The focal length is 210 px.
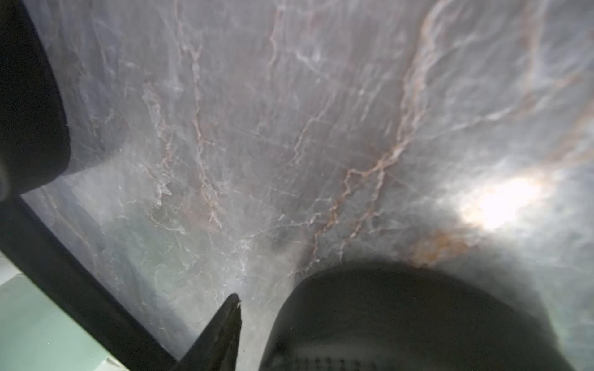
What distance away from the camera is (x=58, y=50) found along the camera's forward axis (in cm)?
11.6

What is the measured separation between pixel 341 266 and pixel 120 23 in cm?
13.6

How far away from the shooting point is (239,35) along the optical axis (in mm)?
70

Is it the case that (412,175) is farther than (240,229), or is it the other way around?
(240,229)

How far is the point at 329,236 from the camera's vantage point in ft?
0.290

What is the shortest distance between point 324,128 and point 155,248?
15.8 cm

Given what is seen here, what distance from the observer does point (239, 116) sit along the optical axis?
0.277 ft

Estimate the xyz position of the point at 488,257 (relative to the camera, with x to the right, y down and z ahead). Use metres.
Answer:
(0.061, 0.021, 0.065)

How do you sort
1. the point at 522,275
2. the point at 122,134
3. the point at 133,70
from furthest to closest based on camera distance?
the point at 122,134
the point at 133,70
the point at 522,275

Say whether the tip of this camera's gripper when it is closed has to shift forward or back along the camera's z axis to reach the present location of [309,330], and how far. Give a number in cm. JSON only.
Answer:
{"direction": "back", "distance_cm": 2.6}

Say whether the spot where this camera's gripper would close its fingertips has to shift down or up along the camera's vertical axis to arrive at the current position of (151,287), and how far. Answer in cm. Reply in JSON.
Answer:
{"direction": "down", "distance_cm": 3.8}

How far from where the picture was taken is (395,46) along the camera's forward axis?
0.053 metres

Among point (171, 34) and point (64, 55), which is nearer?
point (171, 34)

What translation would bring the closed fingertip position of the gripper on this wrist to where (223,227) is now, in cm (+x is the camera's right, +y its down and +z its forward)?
(-3.9, -2.8, 2.1)

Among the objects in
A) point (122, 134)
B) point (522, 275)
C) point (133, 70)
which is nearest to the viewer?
point (522, 275)

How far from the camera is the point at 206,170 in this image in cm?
10.4

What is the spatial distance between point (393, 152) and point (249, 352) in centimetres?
15.8

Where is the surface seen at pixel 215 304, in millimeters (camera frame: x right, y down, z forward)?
(-57, 82, 152)

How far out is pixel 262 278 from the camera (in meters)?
0.118

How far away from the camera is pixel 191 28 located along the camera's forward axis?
0.077 metres

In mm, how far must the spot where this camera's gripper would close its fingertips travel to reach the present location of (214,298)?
81

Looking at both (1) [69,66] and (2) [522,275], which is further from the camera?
(1) [69,66]

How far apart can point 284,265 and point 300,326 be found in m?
0.037

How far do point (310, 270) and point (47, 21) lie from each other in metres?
0.182

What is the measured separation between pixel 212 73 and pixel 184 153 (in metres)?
0.042

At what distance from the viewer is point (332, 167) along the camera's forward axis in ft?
0.251

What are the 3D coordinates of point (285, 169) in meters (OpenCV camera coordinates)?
(-0.003, -0.006, 0.085)
